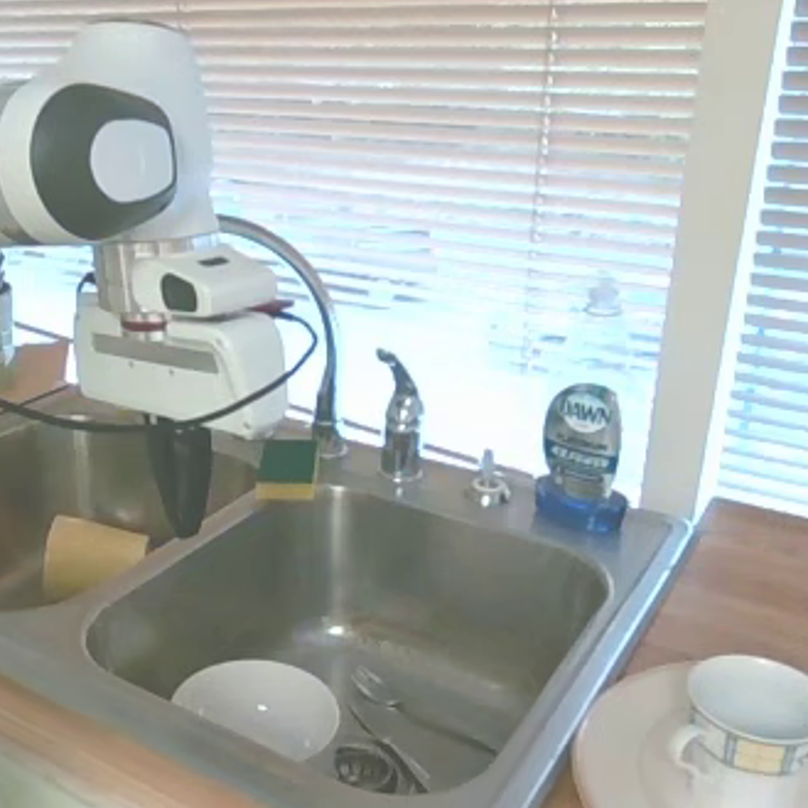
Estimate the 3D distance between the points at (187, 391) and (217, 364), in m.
0.038
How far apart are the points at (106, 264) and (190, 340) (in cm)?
7.4
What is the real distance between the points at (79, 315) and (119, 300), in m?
0.095
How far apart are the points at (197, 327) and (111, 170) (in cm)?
11.4
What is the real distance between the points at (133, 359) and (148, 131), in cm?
17.9
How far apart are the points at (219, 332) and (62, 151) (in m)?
0.143
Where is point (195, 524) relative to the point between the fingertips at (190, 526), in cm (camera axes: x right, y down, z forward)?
0.5, -0.2, -0.9
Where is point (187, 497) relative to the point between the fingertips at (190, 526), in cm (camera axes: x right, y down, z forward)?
0.1, -2.3, -2.5
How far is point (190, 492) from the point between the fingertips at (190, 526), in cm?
3.7
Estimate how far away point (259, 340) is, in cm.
61.6
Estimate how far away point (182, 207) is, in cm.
62.0
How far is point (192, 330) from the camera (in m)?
0.618
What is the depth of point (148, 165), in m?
0.561
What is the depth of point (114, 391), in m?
0.719
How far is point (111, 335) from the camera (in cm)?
70.5
